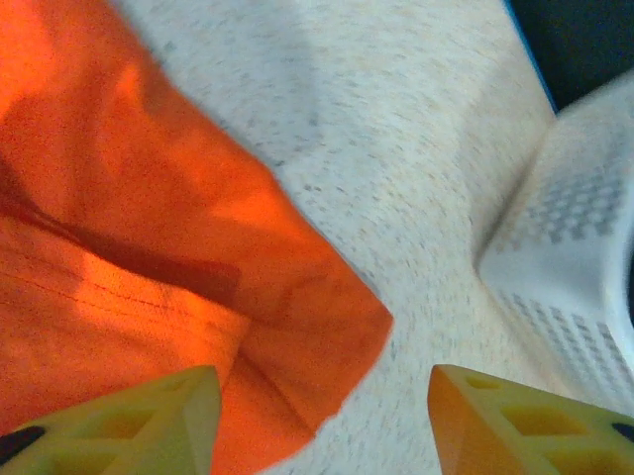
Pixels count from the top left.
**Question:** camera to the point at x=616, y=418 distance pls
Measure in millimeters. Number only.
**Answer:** 64

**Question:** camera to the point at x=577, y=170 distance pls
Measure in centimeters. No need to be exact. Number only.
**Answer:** 26

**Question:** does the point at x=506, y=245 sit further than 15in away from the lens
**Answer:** No.

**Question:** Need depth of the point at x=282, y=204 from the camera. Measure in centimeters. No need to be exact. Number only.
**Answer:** 19

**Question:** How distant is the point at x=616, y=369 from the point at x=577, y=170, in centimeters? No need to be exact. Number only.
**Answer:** 13

